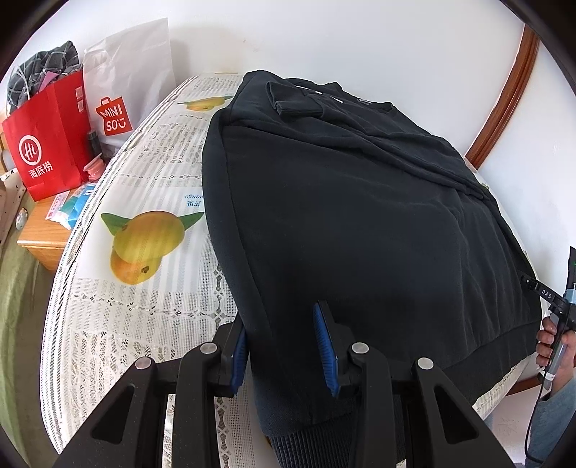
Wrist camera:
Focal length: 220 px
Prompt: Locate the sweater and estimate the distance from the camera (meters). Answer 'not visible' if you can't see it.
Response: <360, 223>, 0.165 m

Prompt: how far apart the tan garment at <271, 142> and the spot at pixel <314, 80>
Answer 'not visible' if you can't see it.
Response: not visible

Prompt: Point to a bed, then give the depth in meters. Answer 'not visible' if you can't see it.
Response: <144, 299>, 0.112 m

